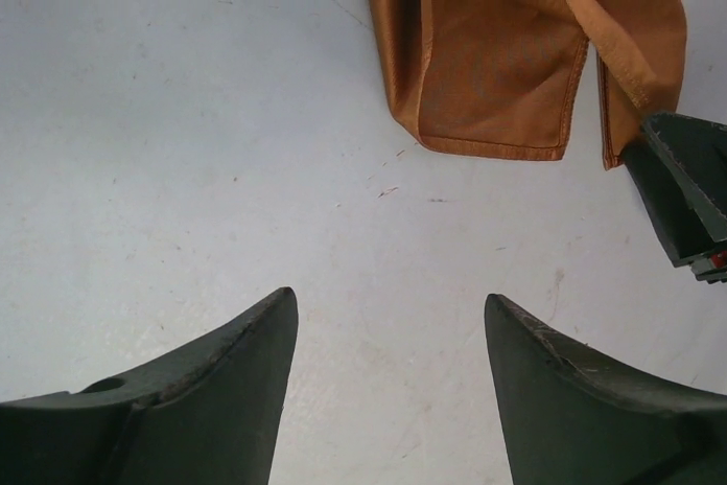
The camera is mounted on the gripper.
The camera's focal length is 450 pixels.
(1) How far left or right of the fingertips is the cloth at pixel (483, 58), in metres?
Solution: 0.05 metres to the right.
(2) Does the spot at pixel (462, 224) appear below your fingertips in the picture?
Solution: No.
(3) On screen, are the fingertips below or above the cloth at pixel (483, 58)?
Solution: Below.
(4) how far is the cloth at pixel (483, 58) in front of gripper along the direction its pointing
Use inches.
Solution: Approx. 6 inches.
